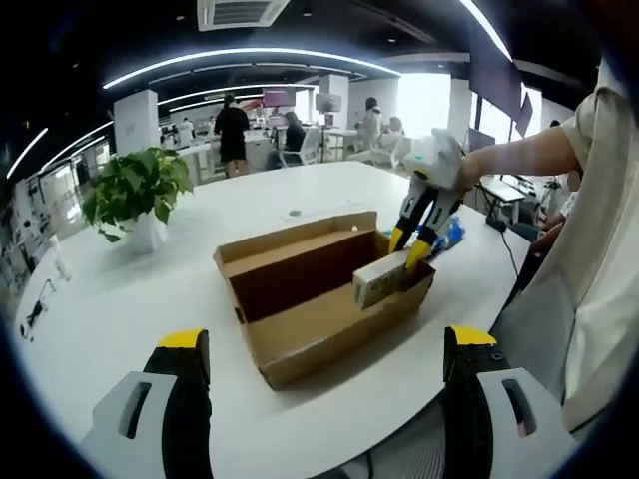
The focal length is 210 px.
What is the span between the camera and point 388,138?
2734mm

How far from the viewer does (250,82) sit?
16.602 feet

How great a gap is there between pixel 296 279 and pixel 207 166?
11.166 feet

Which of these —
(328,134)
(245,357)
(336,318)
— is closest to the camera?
(245,357)

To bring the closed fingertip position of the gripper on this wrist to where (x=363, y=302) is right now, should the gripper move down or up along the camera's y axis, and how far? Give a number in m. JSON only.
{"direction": "down", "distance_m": 0.040}

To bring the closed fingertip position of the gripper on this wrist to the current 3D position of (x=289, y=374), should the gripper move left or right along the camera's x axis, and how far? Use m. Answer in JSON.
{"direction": "left", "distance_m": 0.044}

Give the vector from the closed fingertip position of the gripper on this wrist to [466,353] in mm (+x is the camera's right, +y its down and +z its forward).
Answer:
(73, 8, -48)

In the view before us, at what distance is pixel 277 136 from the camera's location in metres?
3.165

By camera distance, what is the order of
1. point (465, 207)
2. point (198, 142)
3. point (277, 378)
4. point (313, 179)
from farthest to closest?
1. point (198, 142)
2. point (313, 179)
3. point (465, 207)
4. point (277, 378)

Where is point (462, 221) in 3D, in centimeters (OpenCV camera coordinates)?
(49.9, -6.1, 65.9)

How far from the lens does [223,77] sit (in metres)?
4.132

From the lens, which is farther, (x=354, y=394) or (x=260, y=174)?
(x=260, y=174)

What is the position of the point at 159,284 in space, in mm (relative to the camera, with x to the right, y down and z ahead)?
(-388, 110, 364)

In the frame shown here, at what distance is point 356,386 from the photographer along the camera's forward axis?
0.762 ft

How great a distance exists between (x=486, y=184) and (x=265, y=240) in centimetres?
98.1

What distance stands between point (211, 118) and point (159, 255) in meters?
6.805

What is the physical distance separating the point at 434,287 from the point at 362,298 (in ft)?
0.697

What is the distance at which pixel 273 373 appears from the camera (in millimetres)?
193

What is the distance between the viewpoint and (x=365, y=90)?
540.2 cm

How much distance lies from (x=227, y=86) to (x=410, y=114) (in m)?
5.558

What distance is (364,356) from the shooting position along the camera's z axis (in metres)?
0.274

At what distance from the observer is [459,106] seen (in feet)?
11.316

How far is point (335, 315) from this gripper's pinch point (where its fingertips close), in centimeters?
23.0

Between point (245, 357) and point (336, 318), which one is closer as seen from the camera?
point (245, 357)

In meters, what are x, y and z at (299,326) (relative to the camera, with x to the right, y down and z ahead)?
(-0.046, 0.144, 0.317)

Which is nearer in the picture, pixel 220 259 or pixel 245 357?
pixel 245 357

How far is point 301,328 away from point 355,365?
4.16 inches
